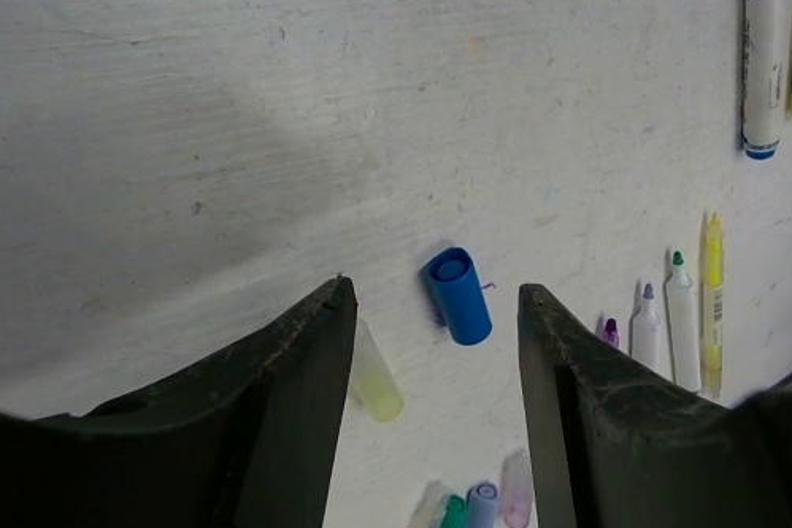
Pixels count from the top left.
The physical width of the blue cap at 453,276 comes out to 1.5 centimeters.
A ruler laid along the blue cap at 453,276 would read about 3.4 centimeters.
